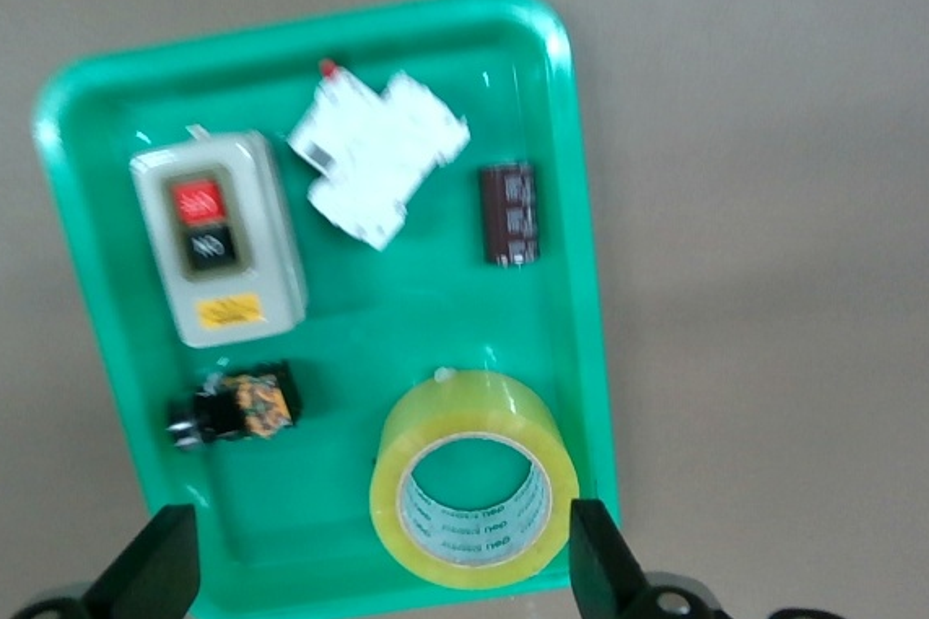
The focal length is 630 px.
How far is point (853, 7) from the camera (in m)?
0.322
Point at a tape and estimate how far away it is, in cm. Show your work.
Position in the image: (462, 546)
Edges: (453, 587), (499, 376)
Size in pixels = √((499 - 453)² + (587 - 376)²) = 216 px
Real size ≈ 11.9 cm
Depth = focal length · real size / size in pixels = 630 · 11.9 / 216 = 34.7 cm
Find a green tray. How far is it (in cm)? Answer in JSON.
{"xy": [293, 554], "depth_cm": 39.6}
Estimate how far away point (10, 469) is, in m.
0.382
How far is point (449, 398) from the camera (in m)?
0.339
